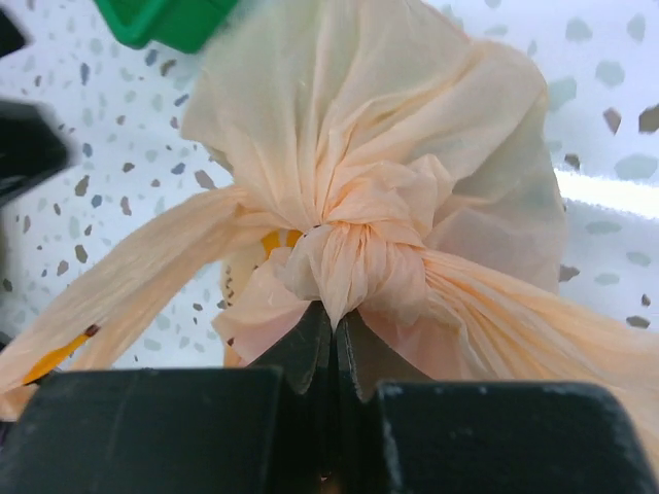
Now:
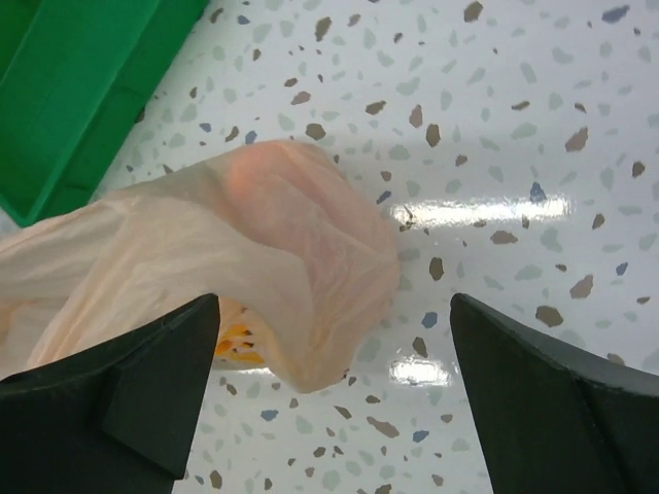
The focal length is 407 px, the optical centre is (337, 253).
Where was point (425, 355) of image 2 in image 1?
out of view
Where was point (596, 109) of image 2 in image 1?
out of view
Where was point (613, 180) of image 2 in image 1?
out of view
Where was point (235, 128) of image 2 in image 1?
out of view
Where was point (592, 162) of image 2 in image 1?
out of view
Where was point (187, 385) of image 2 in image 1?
on the gripper
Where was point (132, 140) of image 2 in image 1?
out of view
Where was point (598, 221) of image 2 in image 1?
out of view
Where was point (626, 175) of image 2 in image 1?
out of view
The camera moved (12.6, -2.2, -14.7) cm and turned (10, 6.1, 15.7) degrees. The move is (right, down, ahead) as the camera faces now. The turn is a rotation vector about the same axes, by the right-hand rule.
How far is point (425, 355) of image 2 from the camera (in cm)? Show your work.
In image 1: out of view, so can't triangulate
Depth ~ 35.9 cm
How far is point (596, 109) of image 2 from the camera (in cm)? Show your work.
In image 1: out of view, so can't triangulate
Depth ~ 32.3 cm
